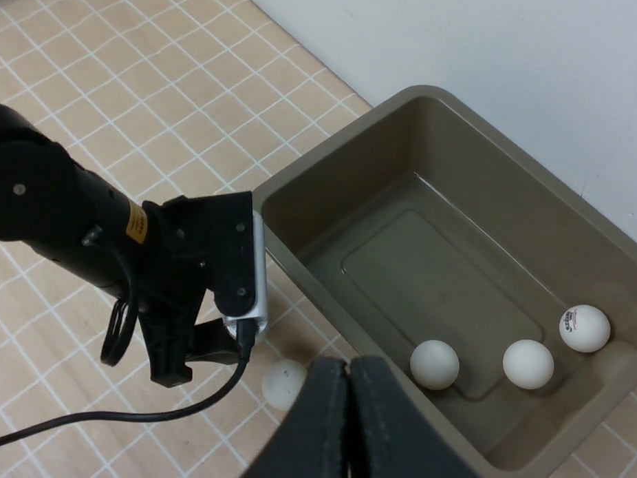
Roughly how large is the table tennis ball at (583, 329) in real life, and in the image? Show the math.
Physical size ≈ 3.9 cm
Edge pixels: (568, 345), (601, 312)
Apparent size = √((601 − 568)² + (345 − 312)²) = 47 px
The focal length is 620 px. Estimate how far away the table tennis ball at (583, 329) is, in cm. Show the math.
Depth = focal length × physical size / apparent size = 620 × 3.9 / 47 = 51.4 cm
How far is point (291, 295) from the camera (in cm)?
56.8
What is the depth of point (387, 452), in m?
0.082
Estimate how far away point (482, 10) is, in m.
0.485
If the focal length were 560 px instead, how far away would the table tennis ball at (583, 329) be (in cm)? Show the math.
Depth = focal length × physical size / apparent size = 560 × 3.9 / 47 = 46.5 cm
